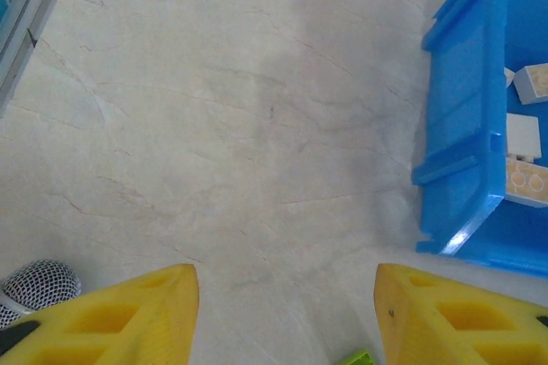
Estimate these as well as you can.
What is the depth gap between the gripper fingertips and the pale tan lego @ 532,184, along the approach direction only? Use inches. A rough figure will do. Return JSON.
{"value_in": 7}
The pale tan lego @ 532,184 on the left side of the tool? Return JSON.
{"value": false}
